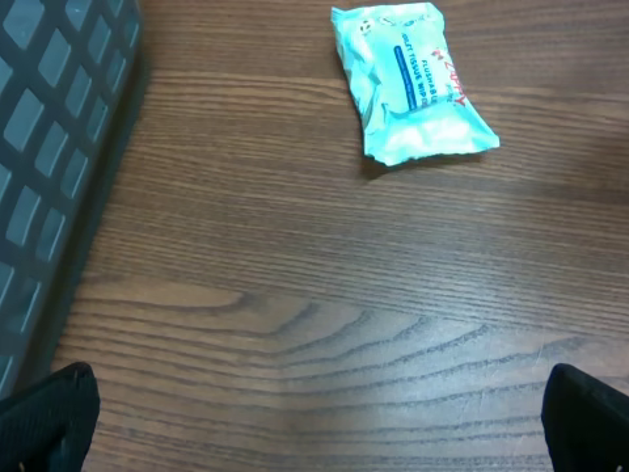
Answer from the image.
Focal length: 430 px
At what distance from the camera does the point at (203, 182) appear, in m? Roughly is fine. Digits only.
0.28

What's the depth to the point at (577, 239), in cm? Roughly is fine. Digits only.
24

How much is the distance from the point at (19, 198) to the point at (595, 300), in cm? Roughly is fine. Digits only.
29

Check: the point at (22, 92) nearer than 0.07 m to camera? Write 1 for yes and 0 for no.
0

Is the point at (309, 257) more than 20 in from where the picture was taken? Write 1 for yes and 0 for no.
0

